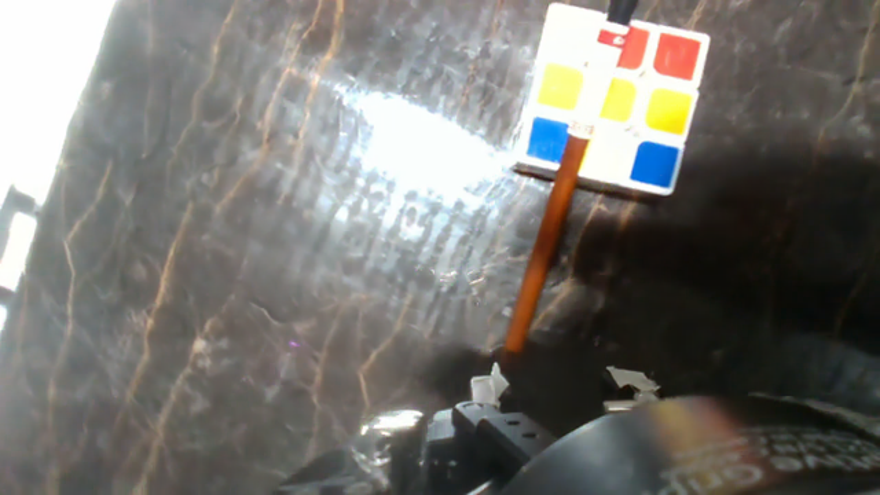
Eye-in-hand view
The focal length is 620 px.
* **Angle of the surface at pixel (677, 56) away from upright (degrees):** 89
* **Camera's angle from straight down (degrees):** 6
